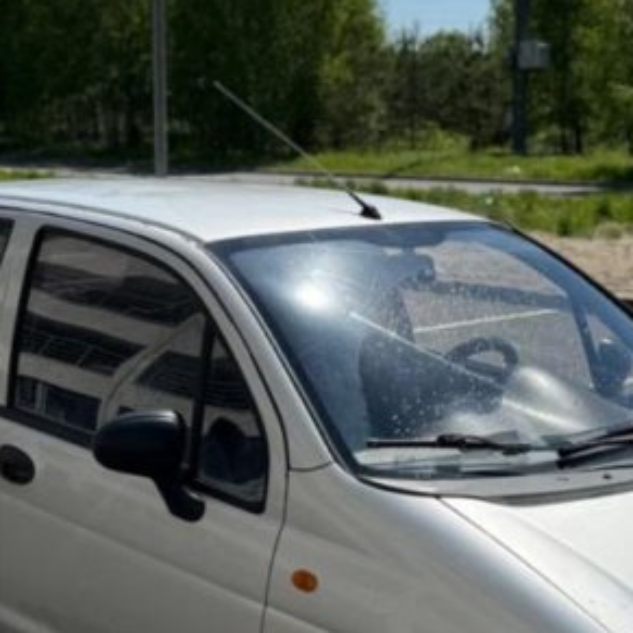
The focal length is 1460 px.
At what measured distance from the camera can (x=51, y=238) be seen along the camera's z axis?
381 centimetres

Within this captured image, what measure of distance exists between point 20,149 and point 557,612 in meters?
52.3

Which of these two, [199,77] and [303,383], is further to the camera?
[199,77]

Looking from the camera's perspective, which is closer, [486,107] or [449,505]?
[449,505]

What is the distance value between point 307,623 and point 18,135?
175ft

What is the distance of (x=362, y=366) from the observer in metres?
3.20

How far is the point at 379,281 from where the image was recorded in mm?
3517

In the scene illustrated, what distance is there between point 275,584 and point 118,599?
536 millimetres

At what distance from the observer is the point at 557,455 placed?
3.07 meters

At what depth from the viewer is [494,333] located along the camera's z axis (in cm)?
365

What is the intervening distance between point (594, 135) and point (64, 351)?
4374 cm

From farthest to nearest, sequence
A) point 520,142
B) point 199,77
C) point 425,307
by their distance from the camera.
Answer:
1. point 199,77
2. point 520,142
3. point 425,307

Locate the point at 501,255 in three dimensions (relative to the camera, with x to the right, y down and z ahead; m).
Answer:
(0.51, -0.17, 4.02)

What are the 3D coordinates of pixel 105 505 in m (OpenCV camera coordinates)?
(-0.47, 0.43, 3.37)

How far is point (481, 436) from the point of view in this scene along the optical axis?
3111mm

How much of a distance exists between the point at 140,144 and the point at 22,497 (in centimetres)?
4712

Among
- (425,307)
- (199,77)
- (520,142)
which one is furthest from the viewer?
(199,77)

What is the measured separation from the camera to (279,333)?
10.4 feet

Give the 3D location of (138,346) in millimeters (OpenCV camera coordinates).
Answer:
(-417, 70, 3475)

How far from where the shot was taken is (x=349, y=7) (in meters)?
45.6

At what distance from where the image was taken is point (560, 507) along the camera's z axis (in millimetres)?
2843

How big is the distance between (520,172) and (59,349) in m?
29.2

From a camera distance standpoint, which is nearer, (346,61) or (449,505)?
(449,505)
